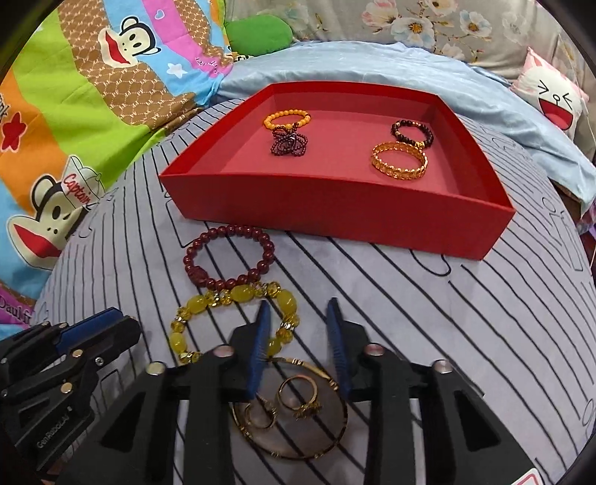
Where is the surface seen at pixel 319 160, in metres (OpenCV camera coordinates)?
(0.020, -0.087, 0.211)

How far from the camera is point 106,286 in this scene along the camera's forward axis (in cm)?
15.7

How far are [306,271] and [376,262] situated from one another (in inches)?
1.77

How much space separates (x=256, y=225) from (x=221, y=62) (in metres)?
0.709

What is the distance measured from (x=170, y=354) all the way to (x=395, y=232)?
160mm

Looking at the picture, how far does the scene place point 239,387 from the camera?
0.064 metres

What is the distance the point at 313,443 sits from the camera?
8.5 cm

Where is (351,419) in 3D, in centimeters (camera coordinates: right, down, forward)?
(2.6, 8.3, 9.0)

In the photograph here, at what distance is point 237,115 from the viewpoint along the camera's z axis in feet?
0.732

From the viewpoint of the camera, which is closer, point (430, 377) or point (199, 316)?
point (430, 377)

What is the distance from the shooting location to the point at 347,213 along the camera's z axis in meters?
0.129

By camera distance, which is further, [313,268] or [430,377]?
[313,268]

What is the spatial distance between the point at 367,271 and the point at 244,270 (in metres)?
0.079

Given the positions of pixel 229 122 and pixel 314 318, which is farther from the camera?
pixel 229 122

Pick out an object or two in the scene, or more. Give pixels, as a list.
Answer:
- yellow bracelet [231,321]
- gold bangle [294,448]

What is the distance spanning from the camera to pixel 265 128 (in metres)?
0.272

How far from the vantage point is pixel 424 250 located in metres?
0.136

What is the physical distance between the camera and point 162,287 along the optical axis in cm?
15.0
